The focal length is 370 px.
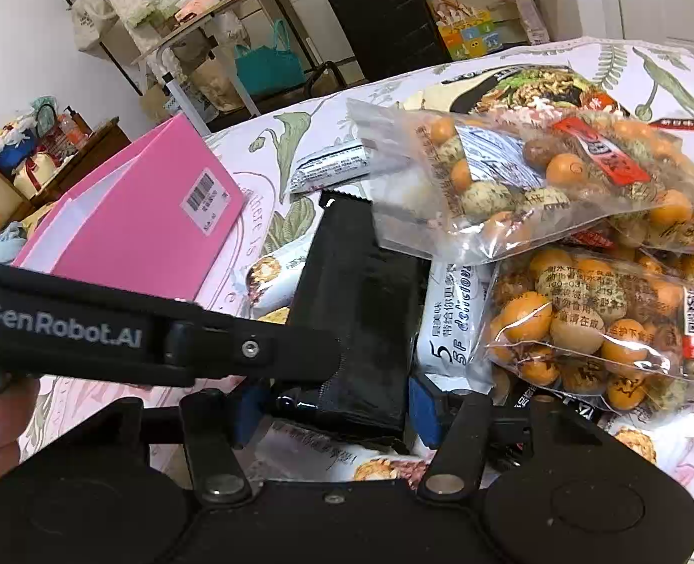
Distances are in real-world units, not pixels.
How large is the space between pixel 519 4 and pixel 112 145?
1.799 meters

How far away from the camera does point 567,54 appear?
12.09 inches

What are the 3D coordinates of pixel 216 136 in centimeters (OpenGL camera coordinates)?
(-21.4, 24.4, -56.3)

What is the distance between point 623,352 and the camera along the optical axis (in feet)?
0.297

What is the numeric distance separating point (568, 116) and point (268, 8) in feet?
5.941

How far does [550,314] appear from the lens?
0.344 feet

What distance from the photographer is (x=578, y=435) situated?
0.067 m

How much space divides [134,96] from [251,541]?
7.419 ft

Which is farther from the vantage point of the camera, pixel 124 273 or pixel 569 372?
pixel 124 273

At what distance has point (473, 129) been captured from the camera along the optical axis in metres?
0.141

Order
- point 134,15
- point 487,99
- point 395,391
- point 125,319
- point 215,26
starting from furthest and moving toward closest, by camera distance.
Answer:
point 215,26 > point 134,15 > point 487,99 > point 395,391 > point 125,319

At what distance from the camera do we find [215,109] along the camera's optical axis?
5.320ft

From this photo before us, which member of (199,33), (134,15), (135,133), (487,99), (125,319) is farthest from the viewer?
(135,133)

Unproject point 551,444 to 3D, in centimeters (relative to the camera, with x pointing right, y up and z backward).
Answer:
(4.2, -3.2, -6.2)

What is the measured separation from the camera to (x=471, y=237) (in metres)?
0.112

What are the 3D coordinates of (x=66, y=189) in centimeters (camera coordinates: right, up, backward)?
(-103.1, 35.2, -106.5)

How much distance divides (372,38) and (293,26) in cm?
32.7

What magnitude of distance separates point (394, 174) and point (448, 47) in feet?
5.309

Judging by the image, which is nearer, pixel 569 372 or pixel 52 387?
pixel 569 372

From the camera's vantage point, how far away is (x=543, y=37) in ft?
3.906

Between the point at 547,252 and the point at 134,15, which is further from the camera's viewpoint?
the point at 134,15

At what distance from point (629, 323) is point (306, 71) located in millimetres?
1735

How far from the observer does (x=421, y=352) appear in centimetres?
15.2
